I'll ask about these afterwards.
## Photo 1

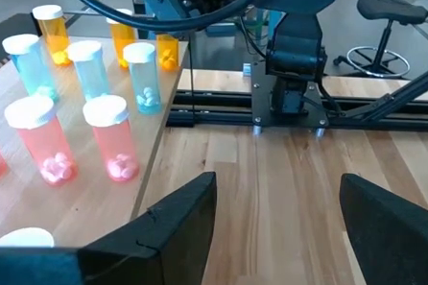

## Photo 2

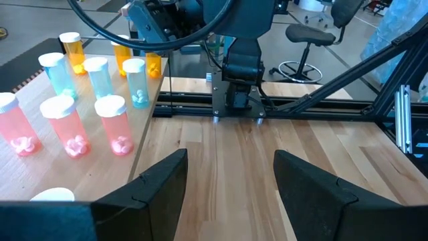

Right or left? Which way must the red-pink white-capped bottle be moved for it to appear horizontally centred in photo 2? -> right
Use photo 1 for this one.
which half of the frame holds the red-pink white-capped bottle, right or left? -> left
